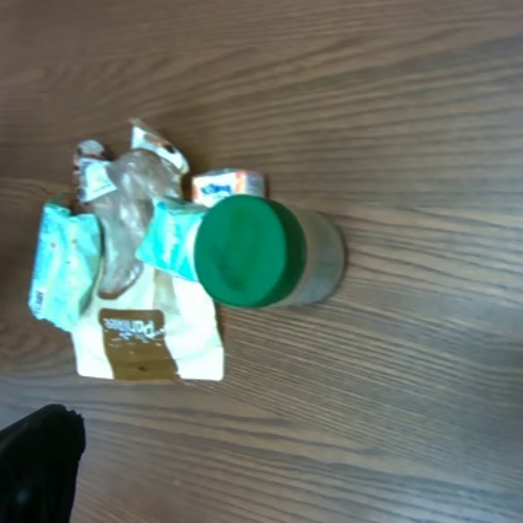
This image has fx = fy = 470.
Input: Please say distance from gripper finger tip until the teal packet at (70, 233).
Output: 390mm.
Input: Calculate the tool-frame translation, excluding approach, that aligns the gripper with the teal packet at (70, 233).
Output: Left 220mm / down 79mm.
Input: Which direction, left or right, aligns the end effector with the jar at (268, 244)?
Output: Left.
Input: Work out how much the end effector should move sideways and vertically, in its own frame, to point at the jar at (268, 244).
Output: Left 28mm / down 30mm.
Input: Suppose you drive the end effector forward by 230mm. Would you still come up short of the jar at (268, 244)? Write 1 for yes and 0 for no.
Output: 0
